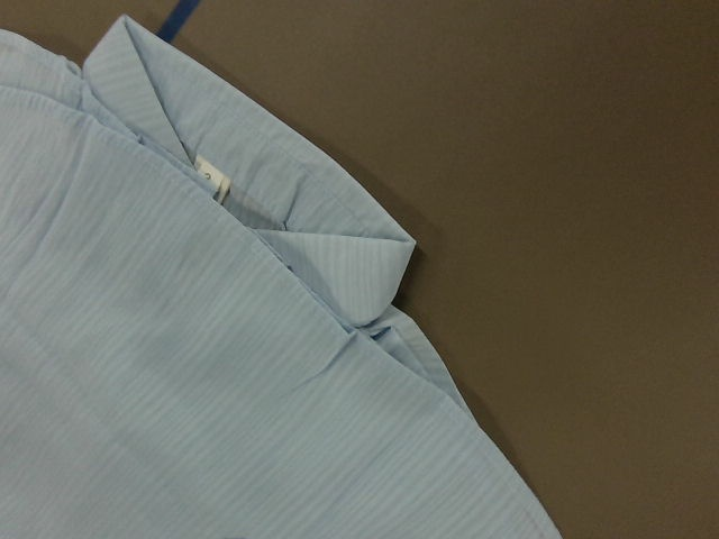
Report the depth difference of the spot at pixel [33, 448] with respect to the spot at pixel [106, 71]. 5.4 centimetres
Does the spot at pixel [649, 47] or the spot at pixel [145, 168] sit farther from the camera? the spot at pixel [145, 168]
Length of the straight line joining the spot at pixel [649, 47] and the spot at pixel [106, 71]? 27.3 centimetres
What is the distance between the camera and the spot at pixel [292, 283]? 27.6 centimetres
What distance separates the spot at pixel [203, 168] from the camera? 28.2 centimetres
Camera distance of the spot at pixel [226, 370]? 29.2 centimetres
